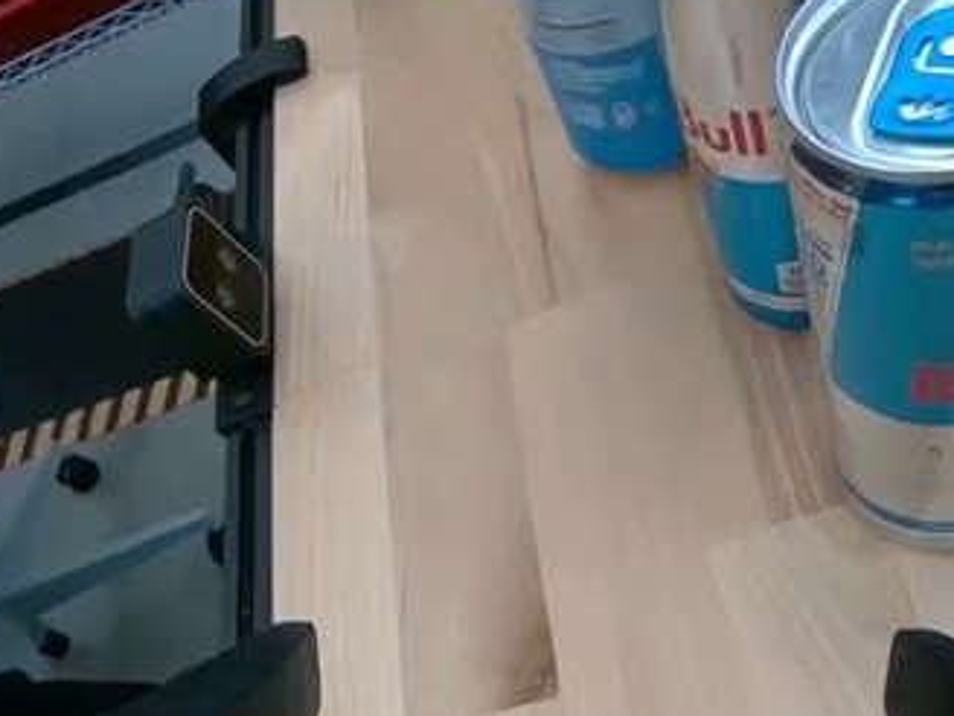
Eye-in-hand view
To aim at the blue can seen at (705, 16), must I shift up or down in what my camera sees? Up
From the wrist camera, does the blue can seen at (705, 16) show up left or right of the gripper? Right
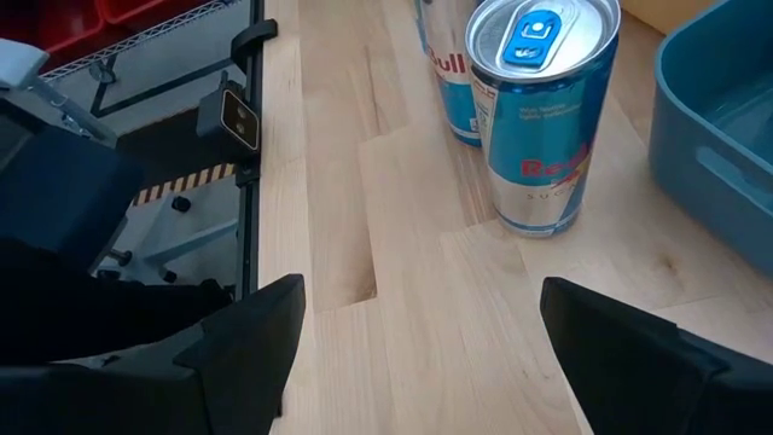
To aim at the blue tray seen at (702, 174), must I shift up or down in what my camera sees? Up
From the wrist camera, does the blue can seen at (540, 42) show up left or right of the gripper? Right
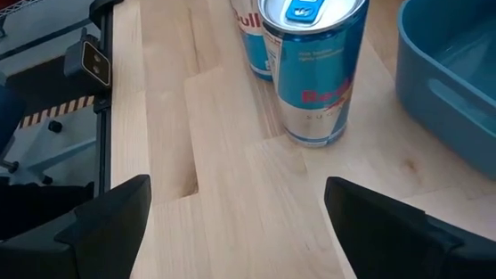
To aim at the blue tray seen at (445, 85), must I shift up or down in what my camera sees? Up
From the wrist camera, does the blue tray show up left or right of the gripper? Right
